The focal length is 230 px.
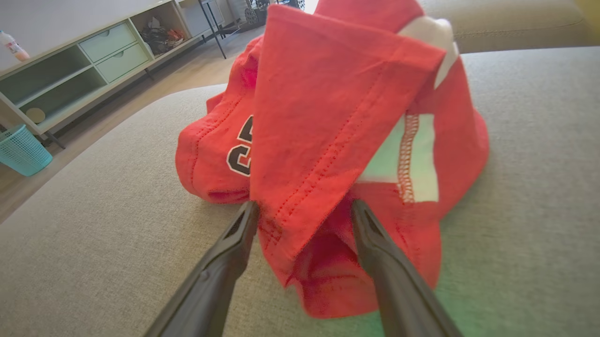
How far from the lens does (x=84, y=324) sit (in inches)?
5.63

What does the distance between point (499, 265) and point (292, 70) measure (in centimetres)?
12.7

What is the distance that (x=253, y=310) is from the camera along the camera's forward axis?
0.12 meters

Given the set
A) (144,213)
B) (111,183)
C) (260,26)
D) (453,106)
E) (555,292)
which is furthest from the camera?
(260,26)

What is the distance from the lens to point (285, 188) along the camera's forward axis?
103 millimetres

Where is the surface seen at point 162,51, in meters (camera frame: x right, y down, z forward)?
(-1.248, -1.239, 2.051)

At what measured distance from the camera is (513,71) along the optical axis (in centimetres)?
19.4

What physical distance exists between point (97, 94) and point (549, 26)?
231.1 cm

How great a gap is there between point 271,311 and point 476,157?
132 mm

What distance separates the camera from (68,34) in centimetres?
164.3

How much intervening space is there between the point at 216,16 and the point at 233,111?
10.500 ft

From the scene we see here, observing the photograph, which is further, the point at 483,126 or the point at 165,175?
the point at 165,175

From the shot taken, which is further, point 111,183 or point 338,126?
point 111,183

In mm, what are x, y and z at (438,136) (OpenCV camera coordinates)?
(66, -24, 110)

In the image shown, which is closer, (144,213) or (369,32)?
(369,32)

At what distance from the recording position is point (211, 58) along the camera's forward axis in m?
2.10

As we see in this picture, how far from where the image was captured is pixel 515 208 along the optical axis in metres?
0.11

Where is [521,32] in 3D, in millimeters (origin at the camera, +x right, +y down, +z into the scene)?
(383, -269, 374)

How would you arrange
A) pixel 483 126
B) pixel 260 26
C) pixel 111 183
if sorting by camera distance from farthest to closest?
pixel 260 26
pixel 111 183
pixel 483 126

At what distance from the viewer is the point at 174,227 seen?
0.558ft

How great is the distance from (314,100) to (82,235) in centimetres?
23.7

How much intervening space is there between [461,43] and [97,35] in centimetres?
223.5

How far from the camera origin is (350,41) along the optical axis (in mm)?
98
